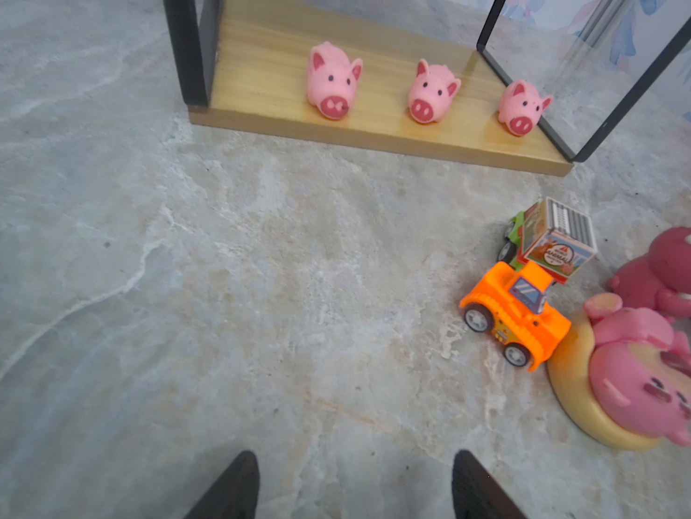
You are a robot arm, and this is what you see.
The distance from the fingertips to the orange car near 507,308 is 3.6 in.
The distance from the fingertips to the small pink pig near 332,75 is 7.6 in.
